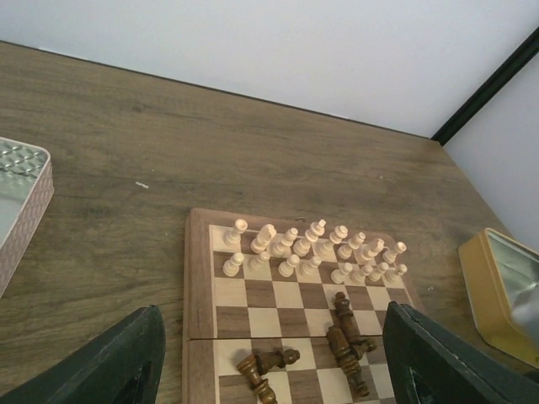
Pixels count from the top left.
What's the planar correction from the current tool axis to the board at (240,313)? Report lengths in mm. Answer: left: 31; down: 148
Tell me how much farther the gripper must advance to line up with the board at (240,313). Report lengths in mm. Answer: 163
